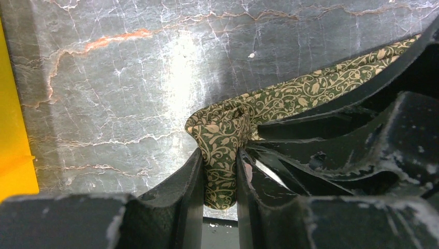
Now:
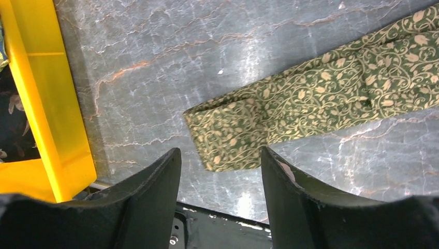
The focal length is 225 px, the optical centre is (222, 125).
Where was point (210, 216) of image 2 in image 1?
[211, 225]
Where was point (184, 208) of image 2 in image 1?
hidden
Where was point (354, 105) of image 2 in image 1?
hidden
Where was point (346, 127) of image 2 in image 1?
hidden
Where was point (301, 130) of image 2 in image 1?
hidden
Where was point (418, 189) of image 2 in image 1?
hidden
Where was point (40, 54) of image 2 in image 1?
out of view
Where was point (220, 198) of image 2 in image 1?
hidden
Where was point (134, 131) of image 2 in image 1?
[114, 125]
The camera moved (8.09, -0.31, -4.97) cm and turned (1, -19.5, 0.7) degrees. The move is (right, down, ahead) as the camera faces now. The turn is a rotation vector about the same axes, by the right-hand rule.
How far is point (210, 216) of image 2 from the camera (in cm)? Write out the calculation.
Match in image 1: (211, 225)
Lens distortion: small
Without the rotation = (211, 225) rotated by (-1, 19.5, -0.7) degrees = (291, 234)
Parallax in x = 291 - 210 = 81 px
Pixels from centre = 291 - 222 = 69 px
Depth = (focal length * move right - pixels from centre * move ahead) / parallax = (225 * 8.09 - 69 * (-4.97)) / 81 = (1820.25 - (-342.93)) / 81 = 2163.18 / 81 = 26.7 cm
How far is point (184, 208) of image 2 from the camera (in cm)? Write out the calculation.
Match in image 1: hidden, so can't triangulate
Depth by eye ≈ 27.9 cm
